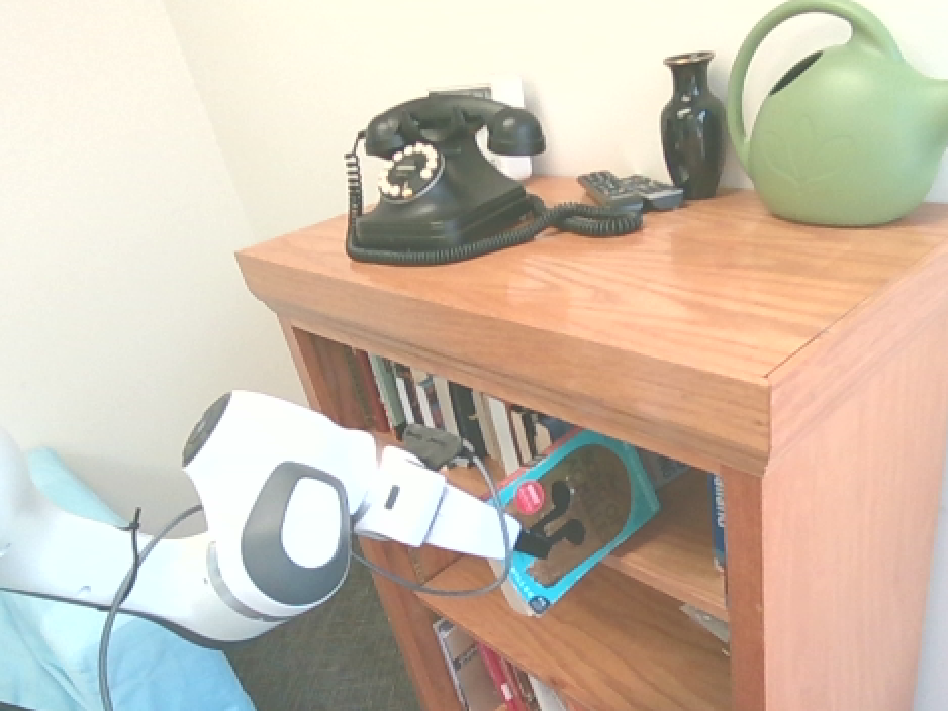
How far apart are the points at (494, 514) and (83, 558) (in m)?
0.305
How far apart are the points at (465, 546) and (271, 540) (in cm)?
15.8
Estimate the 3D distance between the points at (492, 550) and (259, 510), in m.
0.190
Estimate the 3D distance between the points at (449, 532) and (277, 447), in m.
0.149
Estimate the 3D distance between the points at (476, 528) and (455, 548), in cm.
2.3
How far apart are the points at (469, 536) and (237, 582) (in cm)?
18.1
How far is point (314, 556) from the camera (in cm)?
57.7
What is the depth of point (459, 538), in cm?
65.4
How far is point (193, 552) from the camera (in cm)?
63.0
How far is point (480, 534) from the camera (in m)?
0.661
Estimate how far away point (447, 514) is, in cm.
65.3
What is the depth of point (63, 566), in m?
0.565
